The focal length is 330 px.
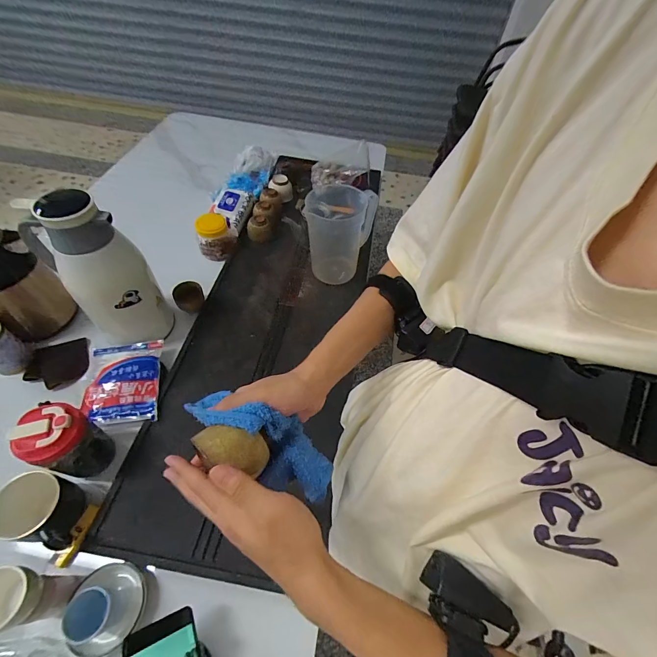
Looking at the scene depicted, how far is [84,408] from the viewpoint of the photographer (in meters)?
0.610

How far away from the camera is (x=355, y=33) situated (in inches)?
16.85

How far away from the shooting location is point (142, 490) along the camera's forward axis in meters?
0.518

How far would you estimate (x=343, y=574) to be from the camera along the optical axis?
0.262m

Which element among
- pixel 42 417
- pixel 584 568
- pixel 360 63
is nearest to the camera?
pixel 584 568

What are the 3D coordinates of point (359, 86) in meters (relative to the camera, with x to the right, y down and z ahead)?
(0.058, -0.450, 0.617)

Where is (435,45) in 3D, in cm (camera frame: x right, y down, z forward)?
(13.9, -36.8, 43.2)

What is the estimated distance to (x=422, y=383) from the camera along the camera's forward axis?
1.047 ft

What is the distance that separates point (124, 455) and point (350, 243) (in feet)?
2.235

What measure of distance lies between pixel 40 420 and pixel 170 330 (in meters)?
0.302

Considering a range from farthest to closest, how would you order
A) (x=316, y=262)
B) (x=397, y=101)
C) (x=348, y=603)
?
(x=316, y=262)
(x=397, y=101)
(x=348, y=603)

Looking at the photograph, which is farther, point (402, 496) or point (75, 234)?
point (75, 234)

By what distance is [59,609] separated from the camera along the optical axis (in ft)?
1.507

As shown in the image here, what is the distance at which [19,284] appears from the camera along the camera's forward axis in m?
0.626

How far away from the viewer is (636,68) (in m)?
0.163

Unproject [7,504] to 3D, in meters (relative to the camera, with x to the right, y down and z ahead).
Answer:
(-0.431, 0.236, 0.445)

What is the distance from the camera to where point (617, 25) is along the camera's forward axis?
0.551ft

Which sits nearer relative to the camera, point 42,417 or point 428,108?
point 42,417

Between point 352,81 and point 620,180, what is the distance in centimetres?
58.7

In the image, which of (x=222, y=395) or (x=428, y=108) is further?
(x=428, y=108)

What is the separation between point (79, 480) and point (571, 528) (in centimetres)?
67.1

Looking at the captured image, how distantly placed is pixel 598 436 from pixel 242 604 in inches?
21.37

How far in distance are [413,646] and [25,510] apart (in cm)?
52.2
